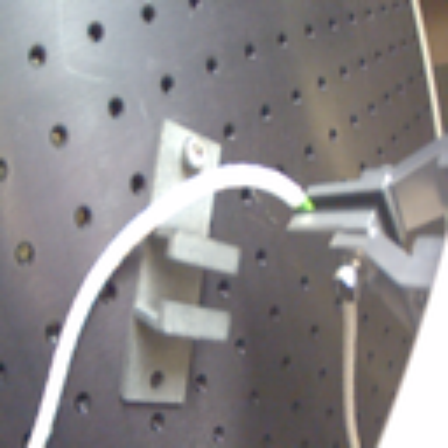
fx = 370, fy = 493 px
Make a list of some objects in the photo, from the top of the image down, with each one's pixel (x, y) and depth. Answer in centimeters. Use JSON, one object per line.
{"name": "metal screw", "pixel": [194, 155], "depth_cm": 15.0}
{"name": "gray metal bracket", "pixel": [166, 313], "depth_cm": 12.3}

